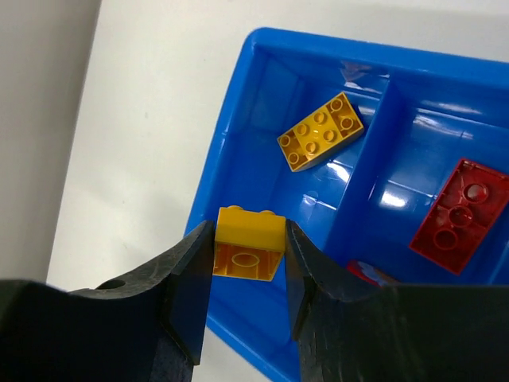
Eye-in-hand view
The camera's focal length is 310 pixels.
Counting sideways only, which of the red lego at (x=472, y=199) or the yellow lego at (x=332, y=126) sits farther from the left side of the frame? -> the red lego
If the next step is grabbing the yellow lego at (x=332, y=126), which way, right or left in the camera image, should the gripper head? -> right
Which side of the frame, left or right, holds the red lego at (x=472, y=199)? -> right
